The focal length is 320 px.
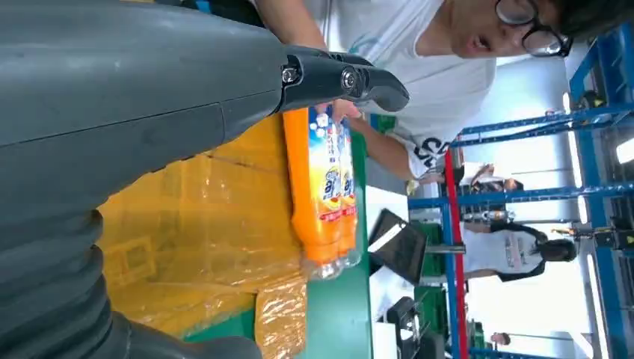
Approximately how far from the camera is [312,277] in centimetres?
50.7

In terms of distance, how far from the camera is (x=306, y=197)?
447mm

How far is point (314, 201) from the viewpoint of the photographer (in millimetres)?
447

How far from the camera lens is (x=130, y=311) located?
25.8cm
